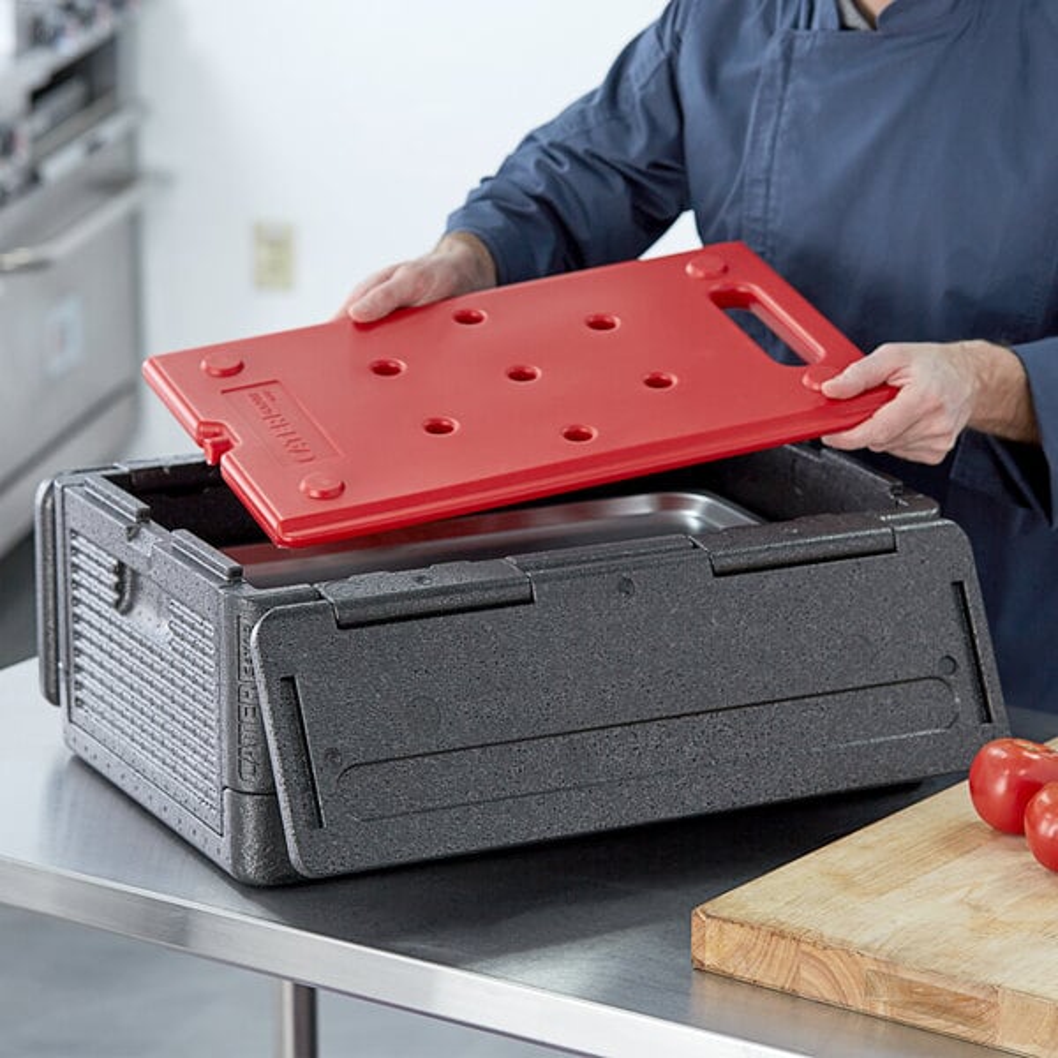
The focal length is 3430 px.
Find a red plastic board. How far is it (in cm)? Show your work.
Pixel: (510, 392)
Endpoints: (198, 439), (849, 344)
Apparent size = sqrt((849 - 198)^2 + (439 - 344)^2) = 658 px
Physical size: about 47.7 cm
Distance = focal length * physical size / apparent size = 3430 * 47.7 / 658 = 248.6 cm
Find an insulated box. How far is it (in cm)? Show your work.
Pixel: (510, 658)
Endpoints: (44, 679), (983, 637)
Apparent size = sqrt((983 - 44)^2 + (679 - 637)^2) = 940 px
Physical size: about 64.8 cm
Distance = focal length * physical size / apparent size = 3430 * 64.8 / 940 = 236.5 cm
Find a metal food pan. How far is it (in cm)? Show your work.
Pixel: (494, 535)
Endpoints: (230, 556), (759, 519)
Apparent size = sqrt((759 - 230)^2 + (556 - 519)^2) = 530 px
Physical size: about 40.2 cm
Distance = focal length * physical size / apparent size = 3430 * 40.2 / 530 = 260.2 cm
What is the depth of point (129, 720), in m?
2.464
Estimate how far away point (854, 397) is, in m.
2.504
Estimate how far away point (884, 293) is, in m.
2.822
